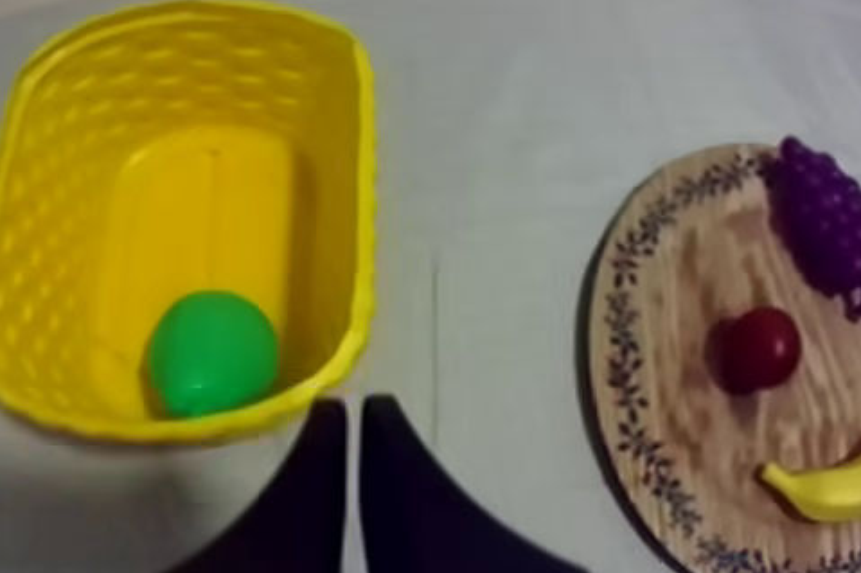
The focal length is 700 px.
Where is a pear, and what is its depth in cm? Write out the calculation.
Pixel: (211, 354)
Edges: (146, 354), (277, 354)
Size in pixels = 277 − 146 = 131 px
Actual size ≈ 7.0 cm
Distance from the camera = focal length × actual size ÷ size in pixels = 700 × 7.0 ÷ 131 = 37.4 cm
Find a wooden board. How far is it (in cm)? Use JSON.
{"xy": [691, 297], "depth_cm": 41.2}
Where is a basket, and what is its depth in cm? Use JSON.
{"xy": [353, 198], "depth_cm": 32.0}
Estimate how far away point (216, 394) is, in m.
0.338
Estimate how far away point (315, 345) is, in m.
0.350
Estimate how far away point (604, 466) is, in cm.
37.5
